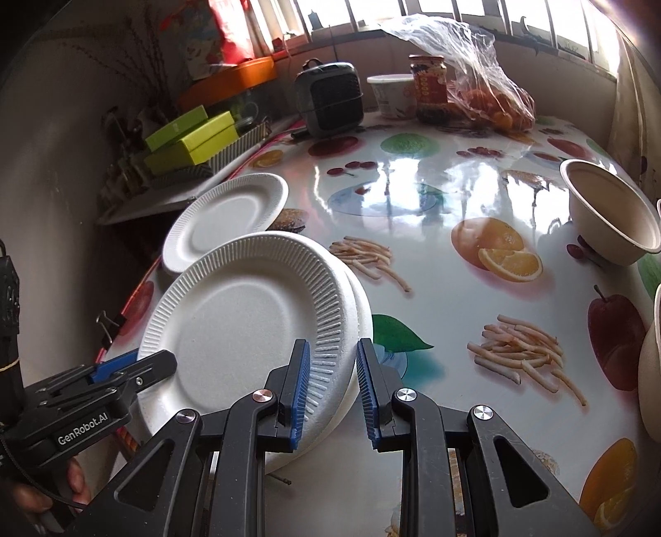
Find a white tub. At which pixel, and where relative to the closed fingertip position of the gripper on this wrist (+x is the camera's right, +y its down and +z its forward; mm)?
(393, 93), offset (118, -390, 245)

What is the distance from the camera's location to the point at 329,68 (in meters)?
0.31

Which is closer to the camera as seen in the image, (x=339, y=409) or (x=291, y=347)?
(x=339, y=409)

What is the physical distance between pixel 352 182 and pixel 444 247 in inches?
5.63

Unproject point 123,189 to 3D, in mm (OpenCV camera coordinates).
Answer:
(-751, -332, 652)

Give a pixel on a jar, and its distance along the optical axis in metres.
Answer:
[429, 89], 0.317 metres

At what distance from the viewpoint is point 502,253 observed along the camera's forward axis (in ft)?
0.54

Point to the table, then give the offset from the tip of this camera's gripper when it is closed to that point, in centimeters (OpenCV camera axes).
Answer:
(413, 198), offset (8.0, -11.7, 10.1)

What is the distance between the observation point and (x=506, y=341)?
0.404 ft

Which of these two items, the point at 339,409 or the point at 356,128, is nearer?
the point at 339,409

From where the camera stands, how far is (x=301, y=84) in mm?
323

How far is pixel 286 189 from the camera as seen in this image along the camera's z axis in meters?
0.27

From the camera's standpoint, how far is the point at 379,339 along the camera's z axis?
0.15 m

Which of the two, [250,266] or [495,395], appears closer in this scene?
[495,395]

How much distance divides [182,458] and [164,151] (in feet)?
2.08

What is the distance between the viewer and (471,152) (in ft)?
0.90

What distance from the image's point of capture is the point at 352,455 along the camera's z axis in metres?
0.11

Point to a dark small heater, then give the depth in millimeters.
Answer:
(330,96), 346 millimeters

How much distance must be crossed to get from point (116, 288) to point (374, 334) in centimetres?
110.7

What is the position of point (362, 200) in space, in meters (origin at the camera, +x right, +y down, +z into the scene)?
(0.033, -0.082, 0.248)

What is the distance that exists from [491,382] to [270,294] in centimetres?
15.1
